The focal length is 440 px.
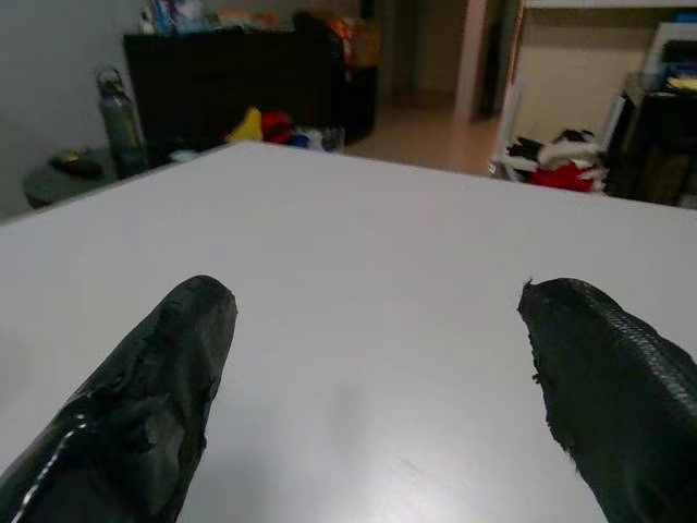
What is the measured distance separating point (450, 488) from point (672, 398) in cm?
19.6

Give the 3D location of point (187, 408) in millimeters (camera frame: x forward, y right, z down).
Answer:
(75, -27, 25)

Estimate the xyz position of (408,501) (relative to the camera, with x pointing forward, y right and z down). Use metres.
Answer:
(0.224, 0.030, 0.124)

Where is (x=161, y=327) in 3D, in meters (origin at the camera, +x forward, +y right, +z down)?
(0.073, -0.031, 0.011)

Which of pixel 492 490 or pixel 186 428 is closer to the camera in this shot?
pixel 186 428

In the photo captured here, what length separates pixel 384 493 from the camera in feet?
0.750

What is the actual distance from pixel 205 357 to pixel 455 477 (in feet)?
0.655

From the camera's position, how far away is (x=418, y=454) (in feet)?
0.812

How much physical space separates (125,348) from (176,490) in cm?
2.4

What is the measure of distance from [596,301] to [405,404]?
218 mm

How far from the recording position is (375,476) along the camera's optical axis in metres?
0.236

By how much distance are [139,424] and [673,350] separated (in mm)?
81

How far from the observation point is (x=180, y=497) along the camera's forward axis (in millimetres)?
72

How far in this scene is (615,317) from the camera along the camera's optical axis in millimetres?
74

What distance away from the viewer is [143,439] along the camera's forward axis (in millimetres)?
63

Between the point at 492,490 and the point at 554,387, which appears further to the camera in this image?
the point at 492,490

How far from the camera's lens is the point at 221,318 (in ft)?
0.305

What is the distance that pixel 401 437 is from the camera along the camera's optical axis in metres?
0.258

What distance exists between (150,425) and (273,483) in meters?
0.191

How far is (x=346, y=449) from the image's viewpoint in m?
0.251
